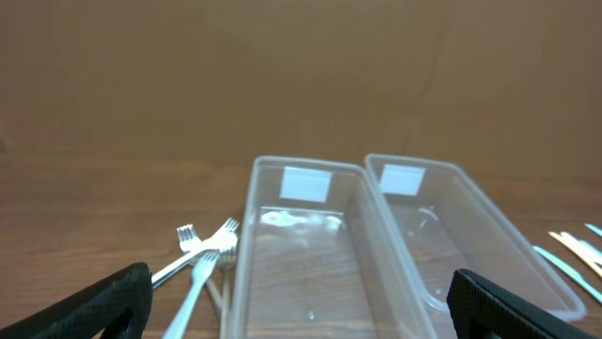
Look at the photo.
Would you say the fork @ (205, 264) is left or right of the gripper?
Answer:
left
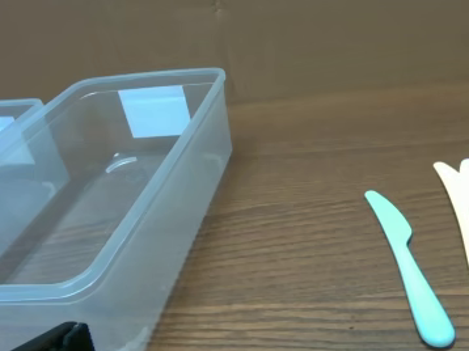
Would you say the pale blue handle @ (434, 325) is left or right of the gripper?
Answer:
right
